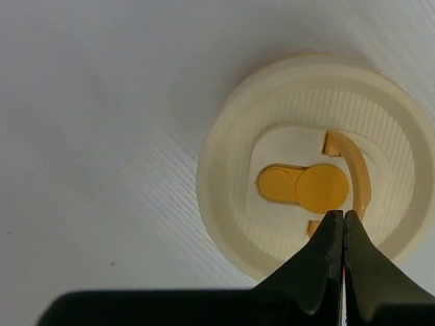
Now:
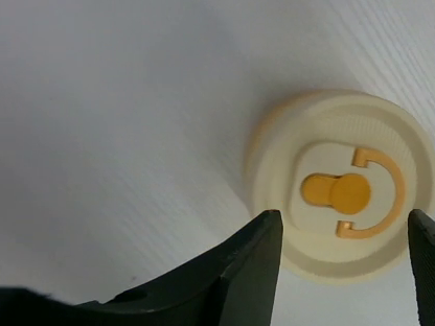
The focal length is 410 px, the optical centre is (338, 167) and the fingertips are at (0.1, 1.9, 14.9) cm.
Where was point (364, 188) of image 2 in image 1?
[338, 182]
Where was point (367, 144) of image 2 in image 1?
[343, 126]
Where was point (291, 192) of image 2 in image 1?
[245, 189]
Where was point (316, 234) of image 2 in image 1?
[281, 236]
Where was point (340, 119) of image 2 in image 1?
[306, 95]
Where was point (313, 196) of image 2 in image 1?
[273, 192]
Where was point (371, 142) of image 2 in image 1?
[350, 123]
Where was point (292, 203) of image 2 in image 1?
[247, 201]
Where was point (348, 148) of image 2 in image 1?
[317, 132]
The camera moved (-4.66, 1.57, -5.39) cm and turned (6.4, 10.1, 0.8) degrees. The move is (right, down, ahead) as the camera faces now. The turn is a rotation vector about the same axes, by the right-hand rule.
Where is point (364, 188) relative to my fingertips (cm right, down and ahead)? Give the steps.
Same point in image 1: (338, 182)
Lens distortion: small
With the camera's turn undone = (338, 182) rotated by (-6.4, -10.1, -0.8) degrees = (265, 229)
Parallax in x = 265 - 364 = -99 px
Pixels from centre = 265 - 338 = -73 px
Depth = (focal length × move right - pixels from centre × move ahead) / parallax = (410 × (-4.66) - (-73) × (-5.39)) / (-99) = (-1910.6 - 393.47) / (-99) = -2304.07 / (-99) = 23.3 cm
Right of the camera = (x - centre x) × depth / focal length = (364 - 338) × 23.3 / 410 = 1.5 cm
Down from the camera = (y - centre y) × depth / focal length = (188 - 167) × 23.3 / 410 = 1.2 cm
From the fingertips = (right, down, depth) - fingertips = (1.5, 1.2, 23.3) - (0.1, 1.9, 14.9) = (1.4, -0.7, 8.4) cm
Between the fingers? no
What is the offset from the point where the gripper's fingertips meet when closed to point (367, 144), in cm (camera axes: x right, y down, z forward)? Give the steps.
Same point in image 1: (343, 126)
Lens distortion: small
With the camera's turn undone = (343, 126) rotated by (-6.4, -10.1, -0.8) degrees = (270, 172)
Parallax in x = 270 - 367 = -97 px
Pixels from centre = 270 - 338 = -68 px
Depth = (focal length × move right - pixels from centre × move ahead) / parallax = (410 × (-4.66) - (-68) × (-5.39)) / (-97) = (-1910.6 - 366.52) / (-97) = -2277.12 / (-97) = 23.5 cm
Right of the camera = (x - centre x) × depth / focal length = (367 - 338) × 23.5 / 410 = 1.7 cm
Down from the camera = (y - centre y) × depth / focal length = (144 - 167) × 23.5 / 410 = -1.3 cm
From the fingertips = (right, down, depth) - fingertips = (1.7, -1.3, 23.5) - (0.1, 1.9, 14.9) = (1.6, -3.2, 8.6) cm
Between the fingers? no
